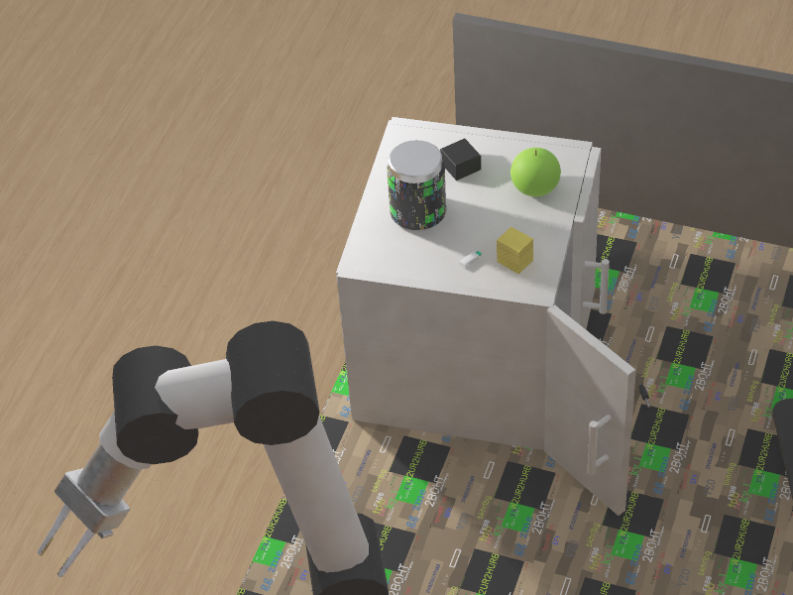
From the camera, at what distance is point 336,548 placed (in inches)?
90.34

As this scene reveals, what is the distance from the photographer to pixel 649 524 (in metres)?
2.63

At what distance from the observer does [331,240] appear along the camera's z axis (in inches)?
163.83

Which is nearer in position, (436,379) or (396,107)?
(436,379)

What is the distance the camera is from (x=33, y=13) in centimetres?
475.1

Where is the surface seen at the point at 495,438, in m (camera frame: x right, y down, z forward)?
(0.146, 0.209, 2.730)

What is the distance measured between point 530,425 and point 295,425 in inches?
26.94

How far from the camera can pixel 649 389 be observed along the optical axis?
2790mm

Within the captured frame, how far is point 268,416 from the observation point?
205.7 cm

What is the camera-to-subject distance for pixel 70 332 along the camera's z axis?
13.170 ft

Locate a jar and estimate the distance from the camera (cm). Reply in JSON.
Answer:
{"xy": [416, 184], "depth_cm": 252.2}

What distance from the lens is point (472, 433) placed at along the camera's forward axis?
273.4 centimetres

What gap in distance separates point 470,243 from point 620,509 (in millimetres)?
436

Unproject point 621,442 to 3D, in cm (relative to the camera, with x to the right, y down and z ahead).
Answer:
(30.5, 19.7, 251.4)

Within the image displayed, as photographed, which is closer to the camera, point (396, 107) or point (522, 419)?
point (522, 419)

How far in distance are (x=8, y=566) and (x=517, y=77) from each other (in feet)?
4.62

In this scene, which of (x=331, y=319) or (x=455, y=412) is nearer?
(x=455, y=412)

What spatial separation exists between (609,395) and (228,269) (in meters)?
1.78
